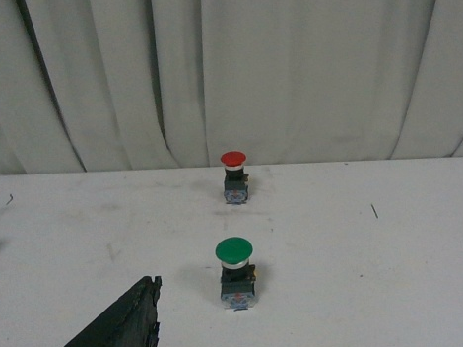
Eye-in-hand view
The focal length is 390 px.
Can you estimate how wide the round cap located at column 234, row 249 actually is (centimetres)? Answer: Approximately 3.6 cm.
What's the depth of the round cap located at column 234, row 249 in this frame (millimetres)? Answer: Approximately 401 mm.
